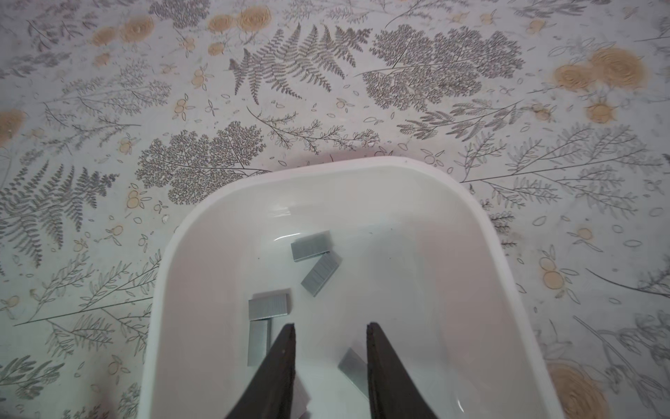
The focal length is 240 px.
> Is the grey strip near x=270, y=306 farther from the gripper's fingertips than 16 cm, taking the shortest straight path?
No
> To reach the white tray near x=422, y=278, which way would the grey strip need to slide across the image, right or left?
Right
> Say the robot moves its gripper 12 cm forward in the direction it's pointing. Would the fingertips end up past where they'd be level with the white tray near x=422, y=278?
Yes
